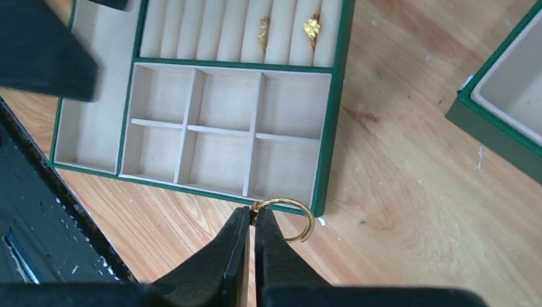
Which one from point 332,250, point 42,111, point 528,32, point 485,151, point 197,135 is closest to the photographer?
point 528,32

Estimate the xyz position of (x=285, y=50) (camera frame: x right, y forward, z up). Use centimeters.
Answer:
(0.9, 24.7, 6.5)

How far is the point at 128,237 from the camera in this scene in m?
0.300

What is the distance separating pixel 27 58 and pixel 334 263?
0.202 meters

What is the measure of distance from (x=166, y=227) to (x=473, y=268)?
20.7cm

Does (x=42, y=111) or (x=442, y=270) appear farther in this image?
(x=42, y=111)

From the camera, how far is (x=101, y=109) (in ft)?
1.016

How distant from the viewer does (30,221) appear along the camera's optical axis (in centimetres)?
33.4

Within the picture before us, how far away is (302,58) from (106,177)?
18.4 centimetres

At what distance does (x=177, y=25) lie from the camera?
274mm

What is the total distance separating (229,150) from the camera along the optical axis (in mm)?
270

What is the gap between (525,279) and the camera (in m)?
0.211

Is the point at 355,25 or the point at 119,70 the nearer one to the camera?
the point at 355,25

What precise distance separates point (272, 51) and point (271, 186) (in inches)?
3.44

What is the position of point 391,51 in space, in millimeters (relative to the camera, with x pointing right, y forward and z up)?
(75, 243, 64)

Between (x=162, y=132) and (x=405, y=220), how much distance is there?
0.180m

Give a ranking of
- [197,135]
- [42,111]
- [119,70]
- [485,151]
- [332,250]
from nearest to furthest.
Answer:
[485,151]
[332,250]
[197,135]
[119,70]
[42,111]

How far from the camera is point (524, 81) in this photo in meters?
0.212

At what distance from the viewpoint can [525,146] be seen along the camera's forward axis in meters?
0.167

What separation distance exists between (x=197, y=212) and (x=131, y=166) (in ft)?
0.196

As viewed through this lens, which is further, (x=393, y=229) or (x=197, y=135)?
(x=197, y=135)

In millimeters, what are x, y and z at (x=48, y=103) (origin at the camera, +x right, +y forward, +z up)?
(-194, 336, 43)

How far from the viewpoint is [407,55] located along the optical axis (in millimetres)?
240
